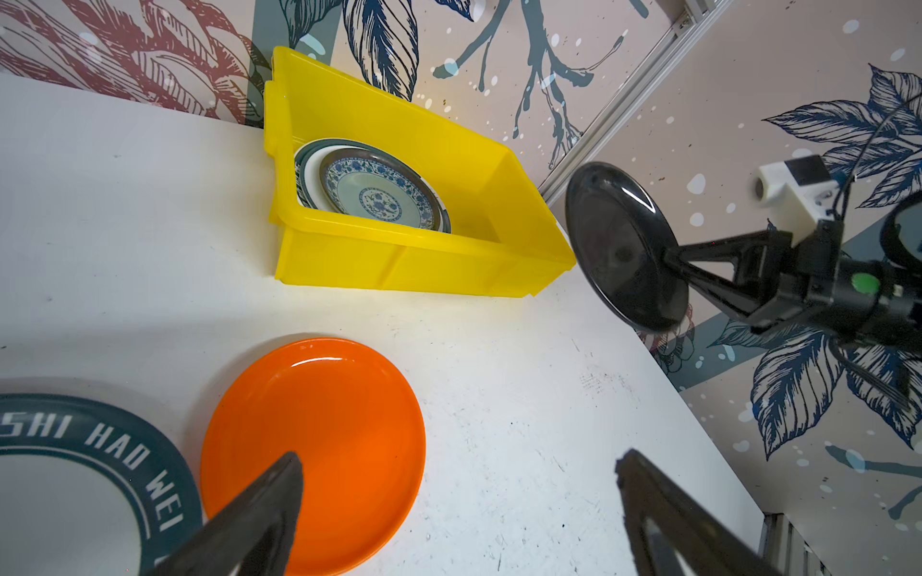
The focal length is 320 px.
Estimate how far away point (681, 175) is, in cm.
62.3
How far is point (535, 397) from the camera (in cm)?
39.4
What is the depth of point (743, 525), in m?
0.470
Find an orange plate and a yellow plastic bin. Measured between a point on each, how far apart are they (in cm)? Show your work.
Orange plate: at (321, 401), depth ≈ 25.7 cm
Yellow plastic bin: at (504, 253), depth ≈ 35.8 cm
Difference in the image plane ≈ 19.8 cm
Depth difference = 35.8 - 25.7 = 10.1 cm
Straight-line distance = sqrt(difference in the image plane^2 + depth difference^2) = sqrt(19.8^2 + 10.1^2) = 22.2 cm
